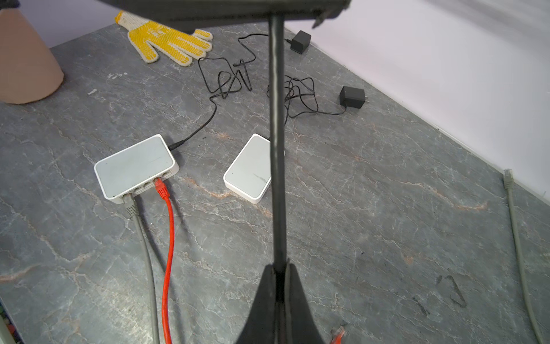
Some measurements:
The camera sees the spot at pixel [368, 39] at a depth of 46cm.
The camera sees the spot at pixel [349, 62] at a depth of 52cm.
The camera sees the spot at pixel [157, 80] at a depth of 42cm.
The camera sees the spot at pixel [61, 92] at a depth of 37cm.
